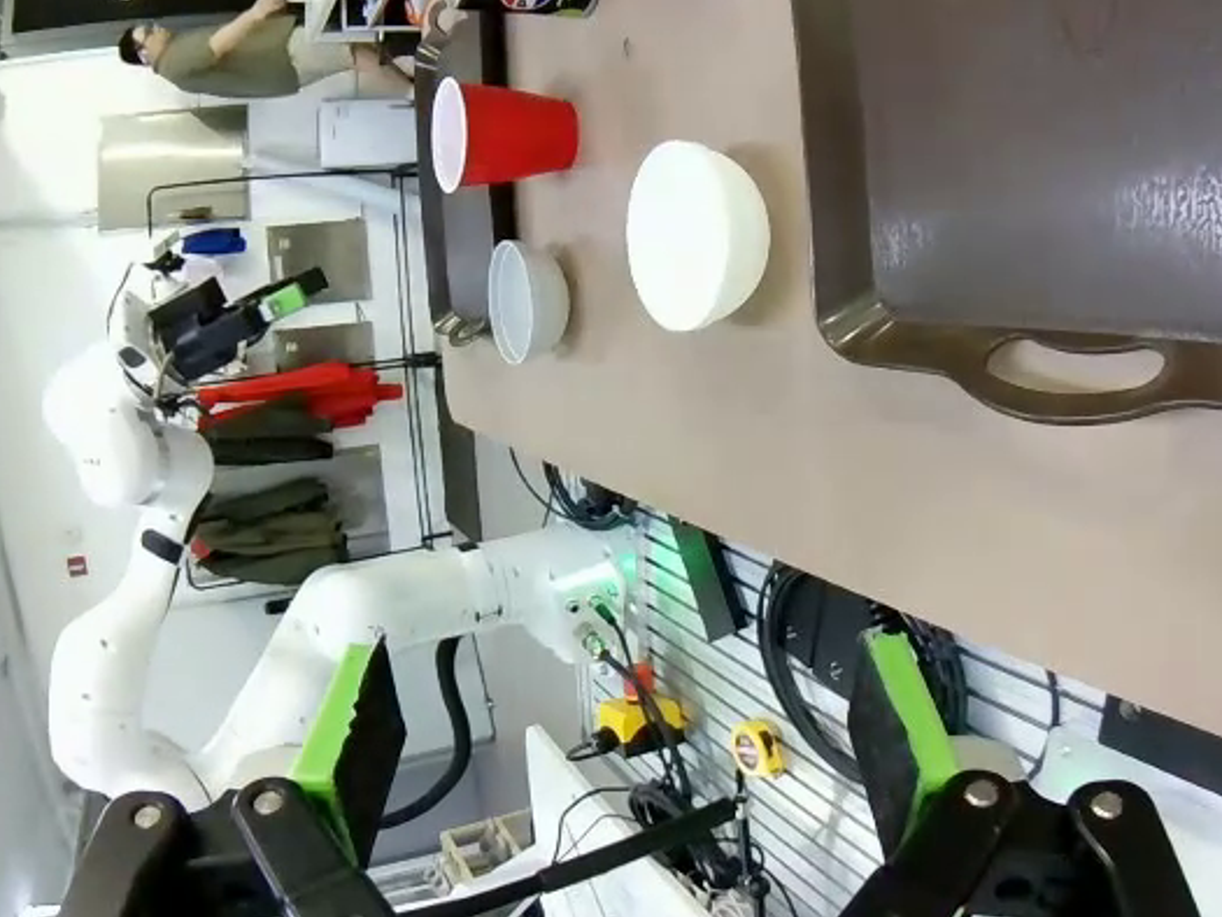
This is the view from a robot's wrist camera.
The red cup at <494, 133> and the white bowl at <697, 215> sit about 254 millimeters from each other.
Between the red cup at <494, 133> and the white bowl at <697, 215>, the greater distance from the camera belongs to the red cup.
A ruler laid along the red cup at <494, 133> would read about 125 millimeters.
